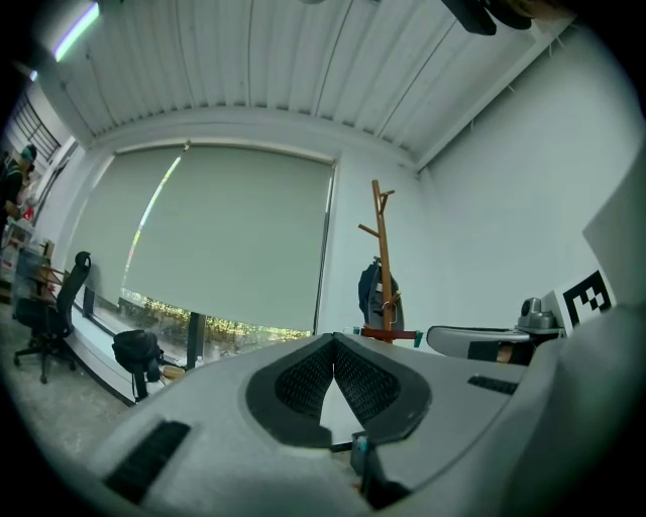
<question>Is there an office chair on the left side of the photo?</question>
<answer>Yes, there is a dark office chair on the left.</answer>
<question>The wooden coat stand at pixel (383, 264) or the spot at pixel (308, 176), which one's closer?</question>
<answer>the wooden coat stand at pixel (383, 264)</answer>
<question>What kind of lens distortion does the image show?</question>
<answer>Wide-angle fisheye distortion</answer>
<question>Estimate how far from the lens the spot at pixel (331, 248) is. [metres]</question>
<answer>1.06 meters</answer>
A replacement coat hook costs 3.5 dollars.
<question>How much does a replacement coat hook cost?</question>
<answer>A replacement coat hook costs 3.5 dollars.</answer>
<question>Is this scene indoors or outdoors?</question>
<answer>Indoors, in a white-walled room</answer>
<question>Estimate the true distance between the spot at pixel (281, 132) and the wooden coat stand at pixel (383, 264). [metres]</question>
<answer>1.58 meters</answer>
